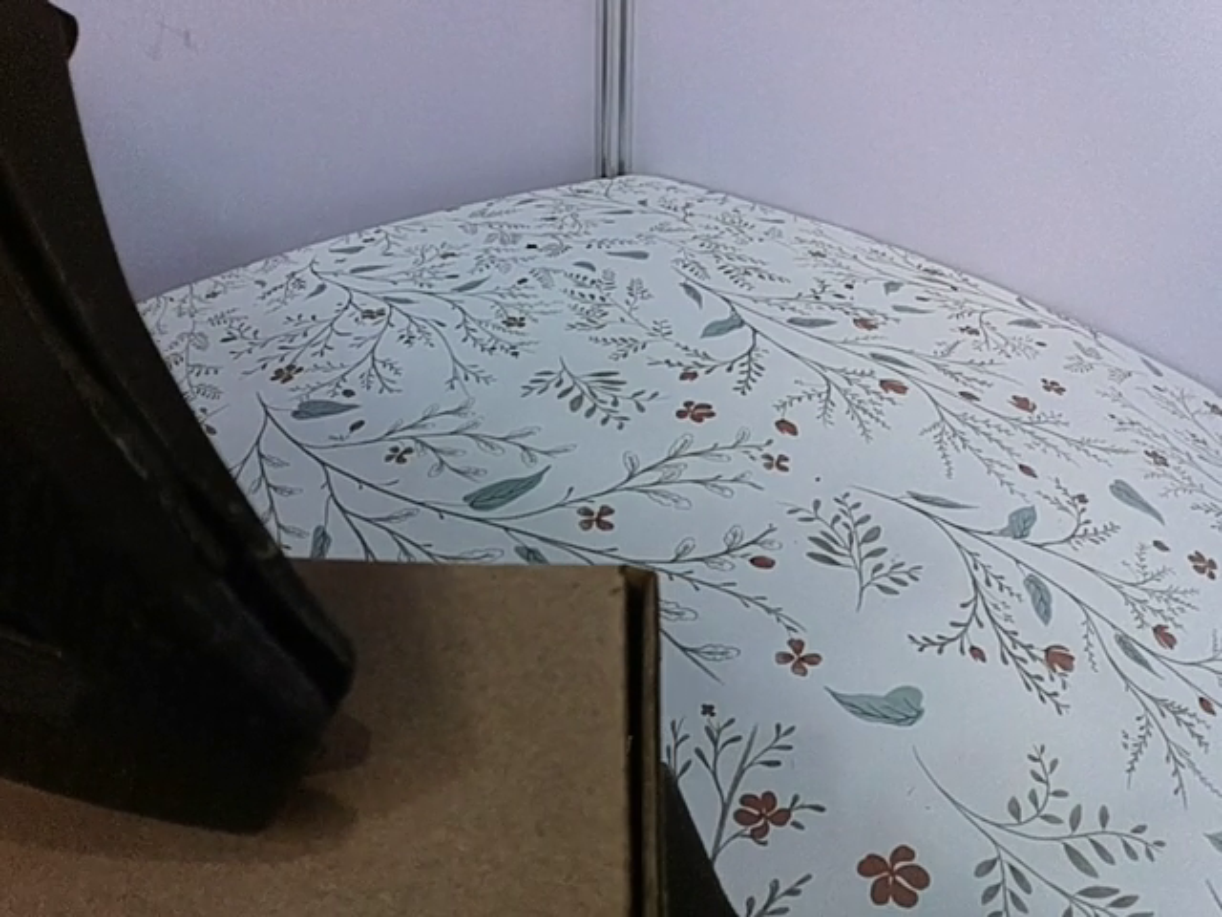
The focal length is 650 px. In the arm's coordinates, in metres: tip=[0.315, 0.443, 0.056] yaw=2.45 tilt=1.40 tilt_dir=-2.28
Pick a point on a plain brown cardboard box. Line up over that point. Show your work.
Plain brown cardboard box: pixel (497, 746)
Where the gripper would land: (621, 790)
Offset right in the picture ≈ -0.013 m
Offset up in the picture ≈ -0.020 m (measured in the arm's xy plane; from this camera angle, the point appears above the landing spot)
Picture right, in the arm's axes = (cos(yaw), sin(yaw)) = (cos(2.45), sin(2.45)) = (-0.770, 0.638)
Picture up, in the arm's axes = (-sin(yaw), cos(yaw)) = (-0.638, -0.770)
Move = offset right × picture right + offset up × picture up = -0.013 × (-0.770, 0.638) + (-0.020) × (-0.638, -0.770) = (0.023, 0.007) m
Target = tip + move = (0.315, 0.443) + (0.023, 0.007) = (0.338, 0.450) m
Length of the move = √(0.023² + 0.007²) = 0.024 m
Lined up before moving (within 0.02 m)? 0.024 ≥ 0.02, so no
